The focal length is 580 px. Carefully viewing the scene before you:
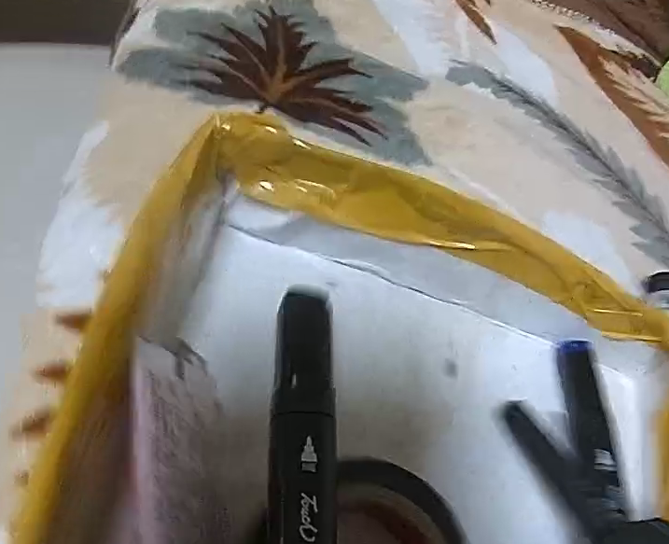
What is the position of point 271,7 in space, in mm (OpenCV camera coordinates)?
(-32, -150, 297)

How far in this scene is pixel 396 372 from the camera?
17.7cm

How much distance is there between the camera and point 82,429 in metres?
0.099

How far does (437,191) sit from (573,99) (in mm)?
227

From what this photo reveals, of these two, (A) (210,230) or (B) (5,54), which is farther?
(B) (5,54)

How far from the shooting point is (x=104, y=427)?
110mm

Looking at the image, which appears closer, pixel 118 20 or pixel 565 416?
pixel 565 416

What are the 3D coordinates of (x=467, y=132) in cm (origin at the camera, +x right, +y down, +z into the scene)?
(6.2, -6.8, 26.3)

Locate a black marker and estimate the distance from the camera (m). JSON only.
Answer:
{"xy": [301, 538], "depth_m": 0.105}

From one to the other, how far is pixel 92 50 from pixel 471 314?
99.3 cm

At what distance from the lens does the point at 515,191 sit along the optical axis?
0.252 metres

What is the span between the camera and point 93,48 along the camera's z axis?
3.124ft

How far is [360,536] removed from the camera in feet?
0.450

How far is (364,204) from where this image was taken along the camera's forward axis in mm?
170

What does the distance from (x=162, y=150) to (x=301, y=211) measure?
8.1 centimetres

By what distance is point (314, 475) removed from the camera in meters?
0.114

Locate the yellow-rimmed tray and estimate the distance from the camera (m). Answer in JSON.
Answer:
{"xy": [80, 426], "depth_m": 0.098}

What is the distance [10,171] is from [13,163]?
0.053 feet

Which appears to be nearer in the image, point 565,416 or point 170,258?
point 170,258
